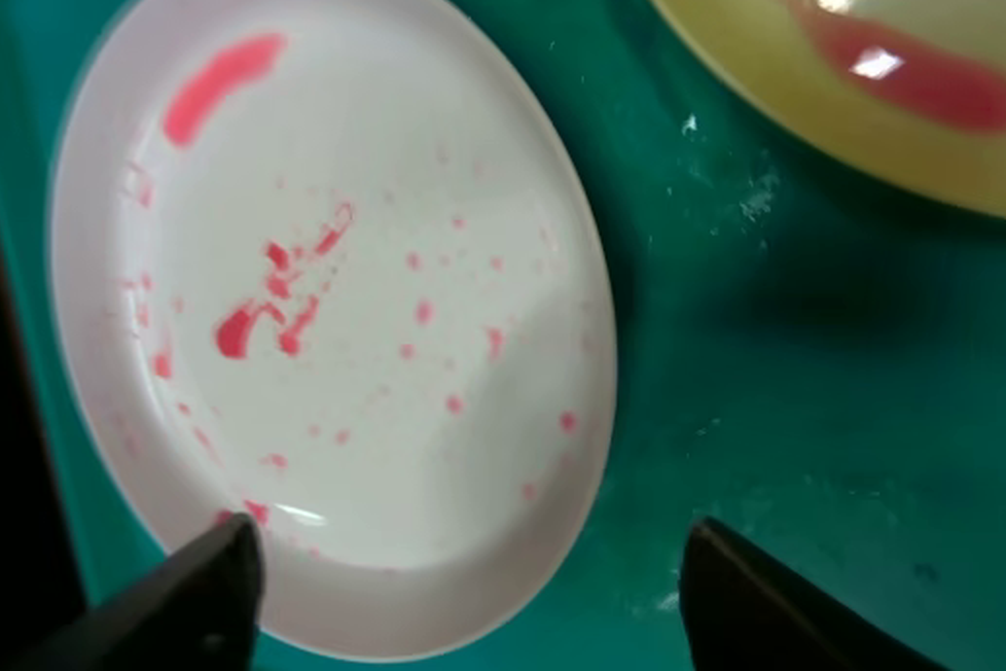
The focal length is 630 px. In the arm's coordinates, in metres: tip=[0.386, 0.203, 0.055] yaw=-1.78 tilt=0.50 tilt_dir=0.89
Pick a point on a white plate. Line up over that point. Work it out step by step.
White plate: at (316, 168)
Where the gripper would land: (579, 424)
Gap right in the image ≈ -0.078 m
Gap up in the image ≈ 0.058 m
Image right, in the arm's axes = (cos(yaw), sin(yaw)) = (cos(-1.78), sin(-1.78)) = (-0.208, -0.978)
Image up, in the arm's axes = (-sin(yaw), cos(yaw)) = (0.978, -0.208)
Move = gap right × image right + gap up × image up = -0.078 × (-0.208, -0.978) + 0.058 × (0.978, -0.208) = (0.073, 0.064) m
Goal = tip + move = (0.386, 0.203) + (0.073, 0.064) = (0.459, 0.267) m
Distance to move = √(0.073² + 0.064²) = 0.097 m
Lined up before moving (within 0.02 m)? 0.097 ≥ 0.02, so no
